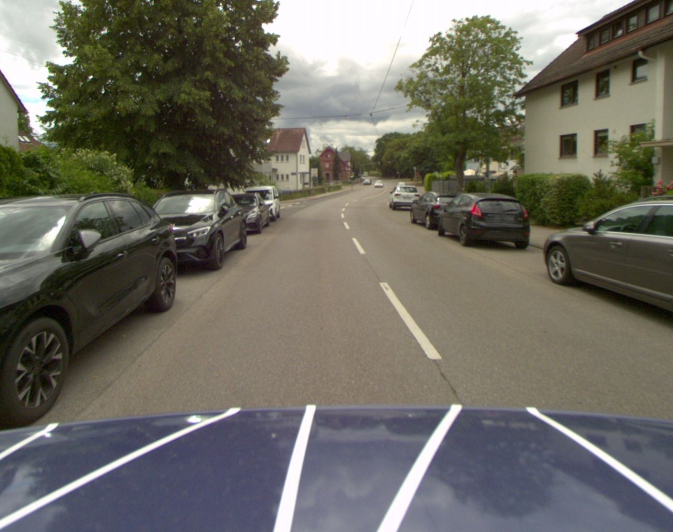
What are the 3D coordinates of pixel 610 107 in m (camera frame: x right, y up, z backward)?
(12.33, 7.16, -19.28)

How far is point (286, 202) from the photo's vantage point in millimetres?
41301

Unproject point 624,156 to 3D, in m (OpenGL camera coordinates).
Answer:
(10.70, 4.13, -16.32)

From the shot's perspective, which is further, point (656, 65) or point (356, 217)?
point (356, 217)

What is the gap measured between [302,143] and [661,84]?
59.1 meters

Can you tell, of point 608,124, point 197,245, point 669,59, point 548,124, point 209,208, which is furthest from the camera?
point 548,124

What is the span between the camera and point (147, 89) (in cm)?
1697

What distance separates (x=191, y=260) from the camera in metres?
7.78

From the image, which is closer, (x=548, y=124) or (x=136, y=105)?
(x=136, y=105)

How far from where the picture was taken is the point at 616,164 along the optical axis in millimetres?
19431

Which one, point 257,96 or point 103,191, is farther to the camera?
point 257,96

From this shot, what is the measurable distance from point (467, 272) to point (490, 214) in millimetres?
2945

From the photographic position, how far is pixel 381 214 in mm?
25519

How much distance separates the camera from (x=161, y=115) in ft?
60.9

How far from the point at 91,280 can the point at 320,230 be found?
1329 centimetres

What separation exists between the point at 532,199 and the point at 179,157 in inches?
598

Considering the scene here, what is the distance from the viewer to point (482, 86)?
27.2m

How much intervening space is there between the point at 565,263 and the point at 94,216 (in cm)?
677

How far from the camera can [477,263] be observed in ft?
33.5

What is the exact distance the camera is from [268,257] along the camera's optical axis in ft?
34.1

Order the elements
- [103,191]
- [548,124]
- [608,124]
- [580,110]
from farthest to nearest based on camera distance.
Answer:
[548,124] → [580,110] → [608,124] → [103,191]

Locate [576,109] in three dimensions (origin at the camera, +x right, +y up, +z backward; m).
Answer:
(12.24, 8.03, -21.80)

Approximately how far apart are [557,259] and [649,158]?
1216 centimetres
